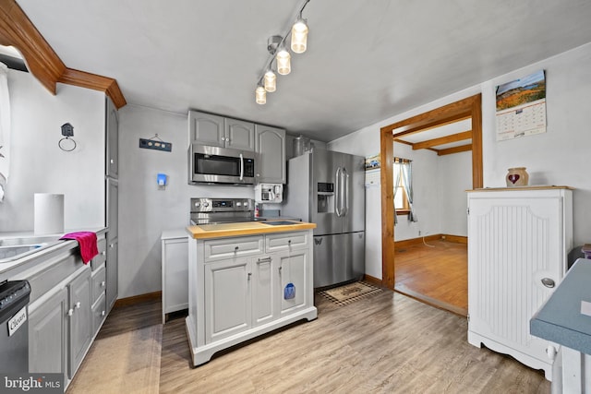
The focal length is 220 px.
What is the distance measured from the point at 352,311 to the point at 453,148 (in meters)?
5.45

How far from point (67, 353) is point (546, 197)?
10.3 ft

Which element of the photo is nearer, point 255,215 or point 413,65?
point 413,65

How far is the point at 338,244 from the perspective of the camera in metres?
3.06

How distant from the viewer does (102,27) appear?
1.43m

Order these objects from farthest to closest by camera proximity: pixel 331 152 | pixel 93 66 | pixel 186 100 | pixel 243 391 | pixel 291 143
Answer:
pixel 291 143
pixel 331 152
pixel 186 100
pixel 93 66
pixel 243 391

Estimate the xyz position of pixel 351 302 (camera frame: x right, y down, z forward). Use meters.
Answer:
(0.65, 1.23, 2.57)

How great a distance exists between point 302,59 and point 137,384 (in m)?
2.57

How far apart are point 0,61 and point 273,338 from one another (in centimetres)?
312

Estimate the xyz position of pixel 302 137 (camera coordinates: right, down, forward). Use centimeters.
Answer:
(11, -97, 362)

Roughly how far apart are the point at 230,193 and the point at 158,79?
61.4 inches

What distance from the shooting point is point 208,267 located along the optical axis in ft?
5.29

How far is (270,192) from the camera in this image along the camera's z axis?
10.6 feet

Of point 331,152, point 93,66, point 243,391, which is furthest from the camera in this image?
point 331,152

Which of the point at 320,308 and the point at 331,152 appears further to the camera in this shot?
the point at 331,152

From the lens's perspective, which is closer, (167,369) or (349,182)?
(167,369)

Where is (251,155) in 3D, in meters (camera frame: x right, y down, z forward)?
(-0.60, -0.57, 3.03)

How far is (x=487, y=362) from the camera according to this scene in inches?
63.1

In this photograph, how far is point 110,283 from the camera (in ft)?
7.25

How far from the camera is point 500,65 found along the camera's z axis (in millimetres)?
1858

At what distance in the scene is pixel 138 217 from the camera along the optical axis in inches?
104

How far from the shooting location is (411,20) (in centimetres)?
139

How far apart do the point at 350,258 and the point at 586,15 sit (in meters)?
2.87
